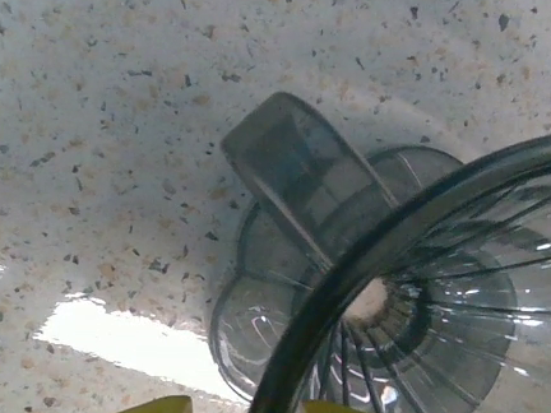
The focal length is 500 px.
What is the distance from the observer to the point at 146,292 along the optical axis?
0.464ft

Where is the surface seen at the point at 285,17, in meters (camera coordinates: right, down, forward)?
(0.002, -0.051, 0.138)

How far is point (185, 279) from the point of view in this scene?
0.143 m

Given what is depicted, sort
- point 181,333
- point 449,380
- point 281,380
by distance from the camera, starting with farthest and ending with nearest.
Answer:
point 449,380, point 181,333, point 281,380

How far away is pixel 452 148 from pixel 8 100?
0.126 metres

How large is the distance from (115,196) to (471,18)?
0.113 meters

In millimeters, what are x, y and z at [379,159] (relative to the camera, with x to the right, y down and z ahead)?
(30, -13, 149)

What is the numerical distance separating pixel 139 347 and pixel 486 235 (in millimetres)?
111

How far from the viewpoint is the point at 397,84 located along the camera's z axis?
148 millimetres

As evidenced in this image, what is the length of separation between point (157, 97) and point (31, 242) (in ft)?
0.174

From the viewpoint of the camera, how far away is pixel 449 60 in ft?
0.494

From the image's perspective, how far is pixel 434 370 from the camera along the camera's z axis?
165 millimetres

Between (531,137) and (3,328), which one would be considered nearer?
(3,328)

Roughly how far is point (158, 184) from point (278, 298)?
0.164ft

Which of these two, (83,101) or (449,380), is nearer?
(83,101)

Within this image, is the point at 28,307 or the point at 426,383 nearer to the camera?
the point at 28,307

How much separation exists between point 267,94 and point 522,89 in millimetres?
79

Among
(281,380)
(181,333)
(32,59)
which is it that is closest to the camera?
(281,380)

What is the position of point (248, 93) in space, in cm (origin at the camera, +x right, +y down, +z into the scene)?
(-0.8, -3.1, 13.9)

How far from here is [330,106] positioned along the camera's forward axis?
0.145 metres

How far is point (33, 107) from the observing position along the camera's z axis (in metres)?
0.127

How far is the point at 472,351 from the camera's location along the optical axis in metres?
0.168

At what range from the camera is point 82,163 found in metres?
0.132
